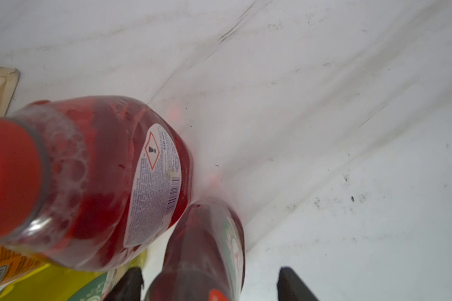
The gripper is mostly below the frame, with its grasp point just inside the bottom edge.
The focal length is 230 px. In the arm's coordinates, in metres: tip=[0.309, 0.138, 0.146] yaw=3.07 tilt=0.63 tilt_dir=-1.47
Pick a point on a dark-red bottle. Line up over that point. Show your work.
Dark-red bottle: pixel (64, 181)
Going straight down, the gripper lands at: (210, 282)
Error right in the picture ≈ -0.039 m
Error up in the picture ≈ 0.037 m
Picture right, in the arm's axes = (cos(yaw), sin(yaw)) = (cos(3.07), sin(3.07)) = (-0.997, 0.072)
Picture up, in the arm's axes = (-sin(yaw), cos(yaw)) = (-0.072, -0.997)
Move = error right × picture right + error up × picture up = -0.039 × (-0.997, 0.072) + 0.037 × (-0.072, -0.997) = (0.036, -0.040) m
Goal = tip + move = (0.309, 0.138) + (0.036, -0.040) = (0.345, 0.098) m
Length of the move = √(0.036² + (-0.040)²) = 0.054 m
Lined up already (within 0.02 m)? 0.054 ≥ 0.02, so no
